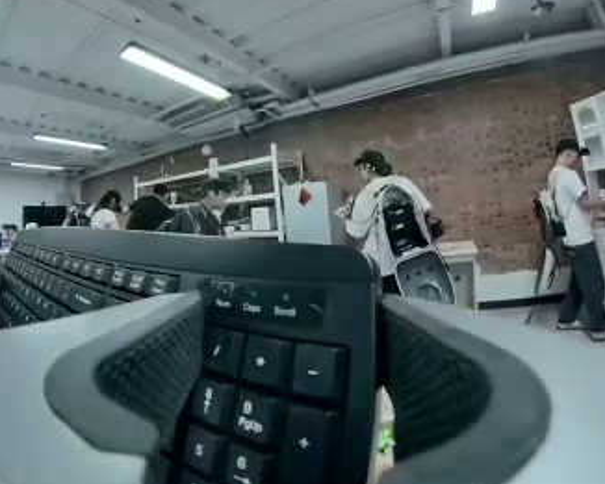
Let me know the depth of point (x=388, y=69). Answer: 2.98 m
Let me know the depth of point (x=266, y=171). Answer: 3.79 m
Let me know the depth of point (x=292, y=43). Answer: 2.29 m
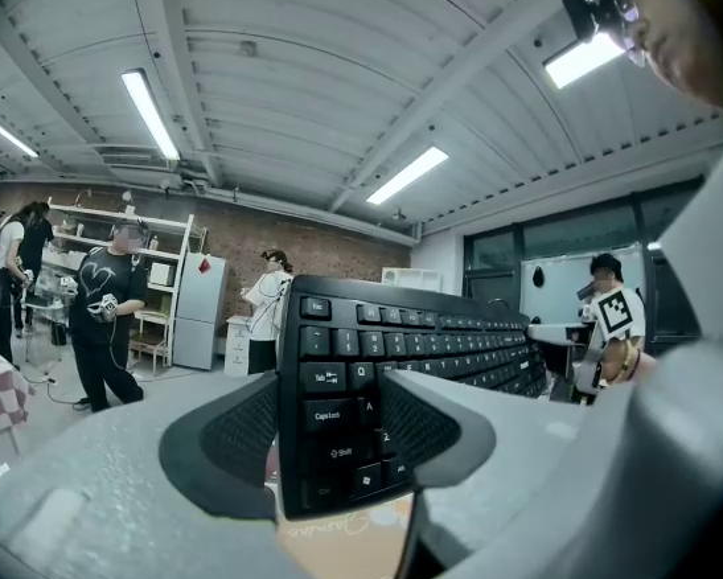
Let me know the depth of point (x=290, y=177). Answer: 2.56 m
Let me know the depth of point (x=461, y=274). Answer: 3.33 m
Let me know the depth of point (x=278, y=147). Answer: 1.89 m
